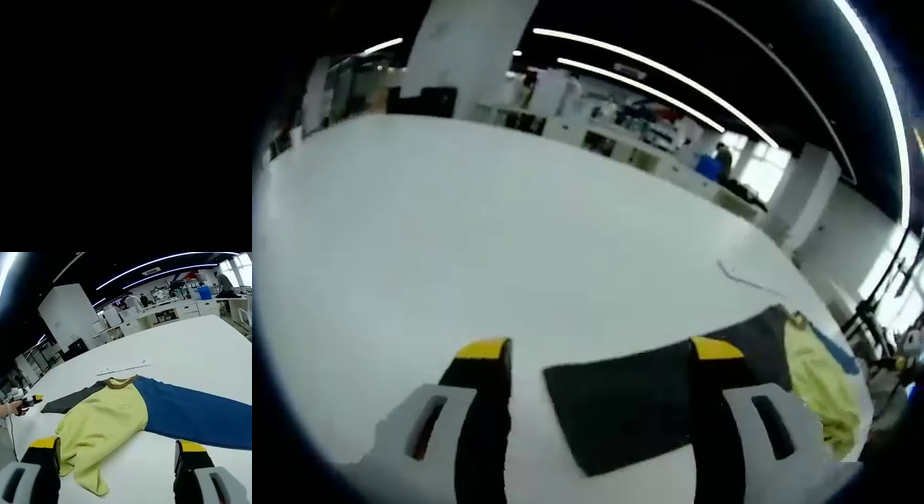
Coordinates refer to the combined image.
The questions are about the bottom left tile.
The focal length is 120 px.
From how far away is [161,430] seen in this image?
22.5 cm

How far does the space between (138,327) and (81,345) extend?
134.7cm

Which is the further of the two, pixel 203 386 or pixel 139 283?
pixel 139 283

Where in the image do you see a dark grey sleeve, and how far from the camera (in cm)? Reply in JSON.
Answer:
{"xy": [70, 399], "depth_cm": 52.1}

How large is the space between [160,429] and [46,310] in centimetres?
360.8

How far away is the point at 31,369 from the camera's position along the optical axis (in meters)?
4.42

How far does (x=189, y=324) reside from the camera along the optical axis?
67.8cm

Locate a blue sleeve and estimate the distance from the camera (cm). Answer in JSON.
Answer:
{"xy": [202, 414], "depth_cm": 20.7}

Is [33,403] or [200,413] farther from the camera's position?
[33,403]

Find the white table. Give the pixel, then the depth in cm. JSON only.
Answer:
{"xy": [202, 350], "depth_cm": 38.8}

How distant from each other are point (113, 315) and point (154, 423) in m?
2.41

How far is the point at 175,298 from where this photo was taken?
405.6 cm

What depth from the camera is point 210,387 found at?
9.80 inches

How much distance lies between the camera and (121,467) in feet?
0.62

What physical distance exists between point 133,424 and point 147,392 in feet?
0.37

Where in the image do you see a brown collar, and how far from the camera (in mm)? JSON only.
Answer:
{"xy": [120, 383], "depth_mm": 439}

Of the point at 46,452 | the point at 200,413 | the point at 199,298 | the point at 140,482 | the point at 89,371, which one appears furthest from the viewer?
the point at 199,298

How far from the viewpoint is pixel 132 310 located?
2160 millimetres

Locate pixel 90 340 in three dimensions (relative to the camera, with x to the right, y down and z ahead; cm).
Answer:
(-85.0, -91.5, 282.7)

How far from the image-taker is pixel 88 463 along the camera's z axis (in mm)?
192

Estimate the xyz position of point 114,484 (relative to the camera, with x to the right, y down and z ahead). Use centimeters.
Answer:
(-1.6, 19.1, 16.0)
